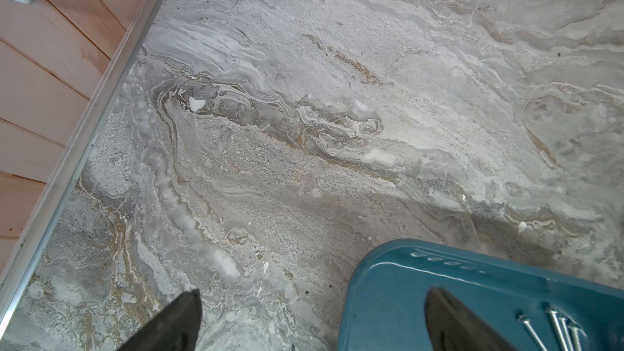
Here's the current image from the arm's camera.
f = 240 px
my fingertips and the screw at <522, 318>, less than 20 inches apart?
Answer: yes
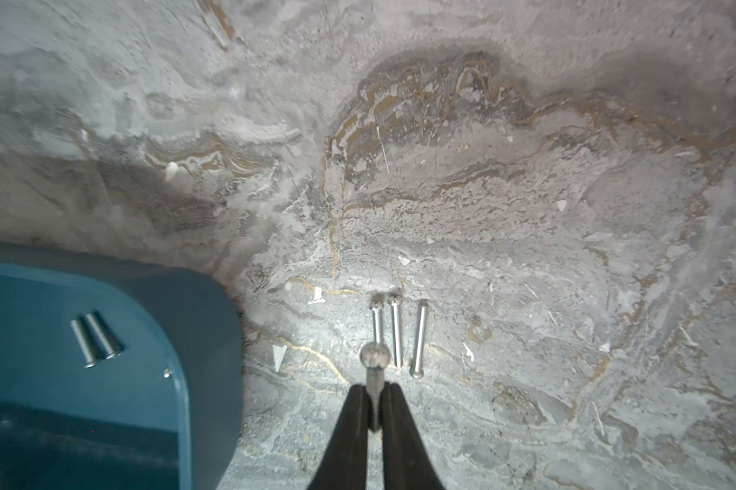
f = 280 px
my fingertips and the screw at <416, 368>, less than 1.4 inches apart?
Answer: no
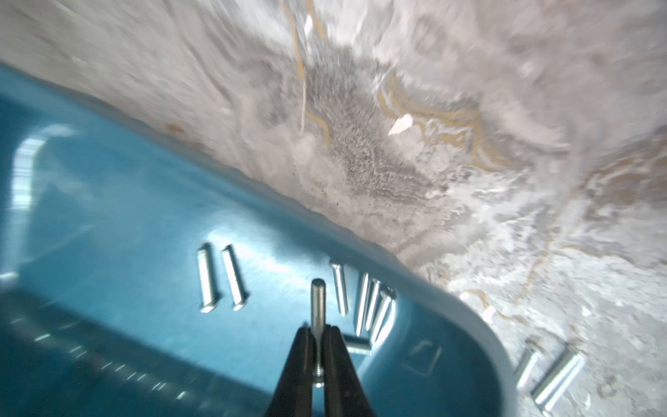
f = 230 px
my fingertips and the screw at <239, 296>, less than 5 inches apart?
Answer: yes
